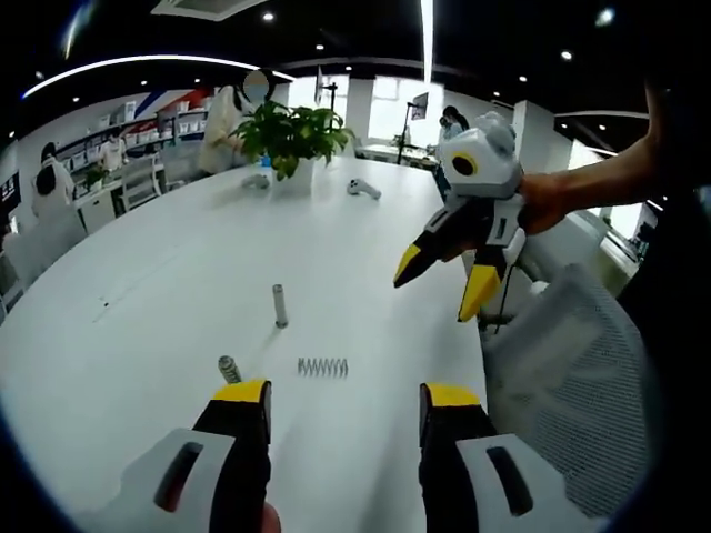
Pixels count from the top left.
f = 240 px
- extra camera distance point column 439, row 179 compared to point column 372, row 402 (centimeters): 246.3
